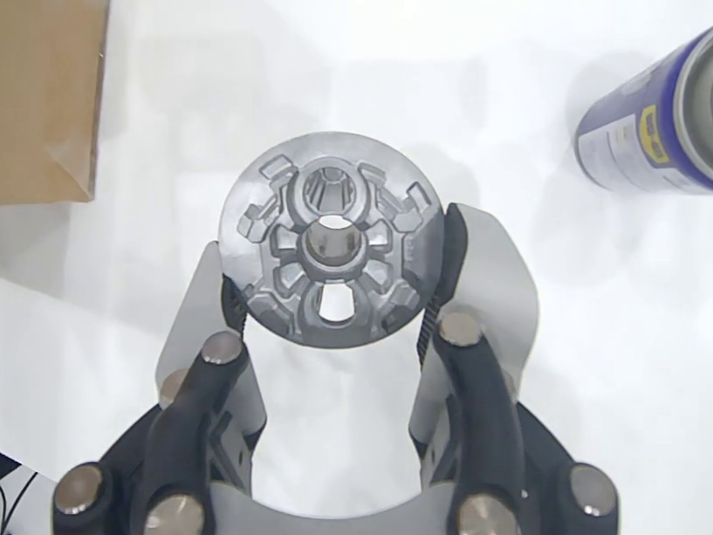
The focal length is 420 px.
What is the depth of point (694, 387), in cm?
18.1
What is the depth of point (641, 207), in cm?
17.9
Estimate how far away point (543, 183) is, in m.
0.190
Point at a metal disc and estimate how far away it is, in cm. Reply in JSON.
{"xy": [331, 229], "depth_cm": 10.6}
